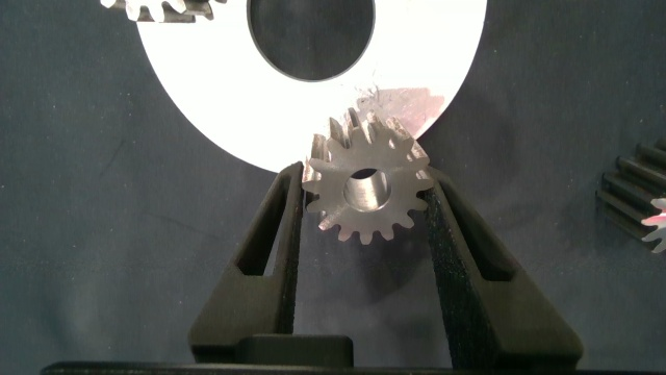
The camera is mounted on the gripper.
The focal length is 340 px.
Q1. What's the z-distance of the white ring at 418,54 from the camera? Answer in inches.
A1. About 5.6 inches from the camera.

